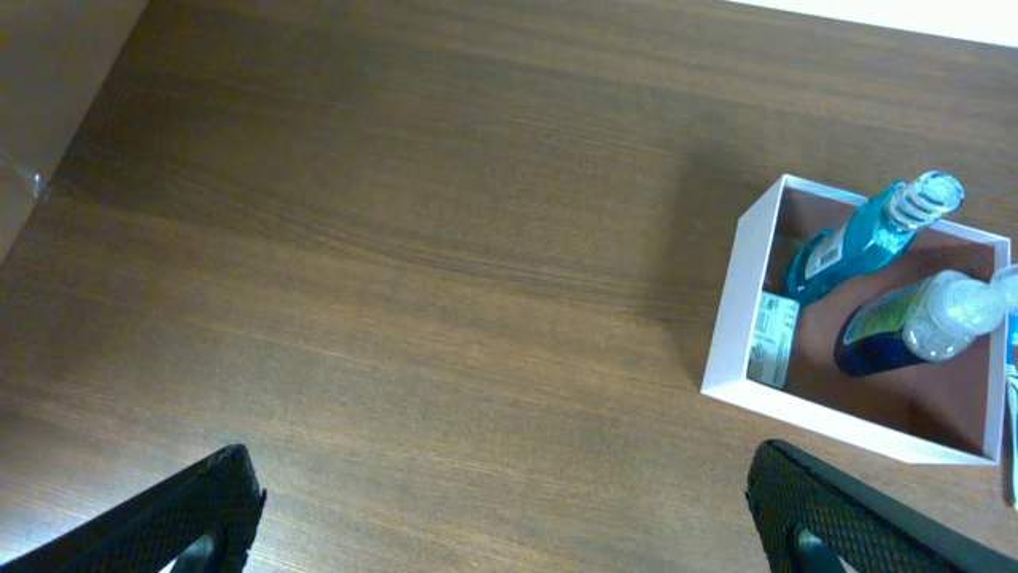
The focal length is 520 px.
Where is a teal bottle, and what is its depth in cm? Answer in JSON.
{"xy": [850, 252], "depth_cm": 41.1}
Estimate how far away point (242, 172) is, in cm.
55.5
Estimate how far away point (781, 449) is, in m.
0.088
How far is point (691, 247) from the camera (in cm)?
52.7
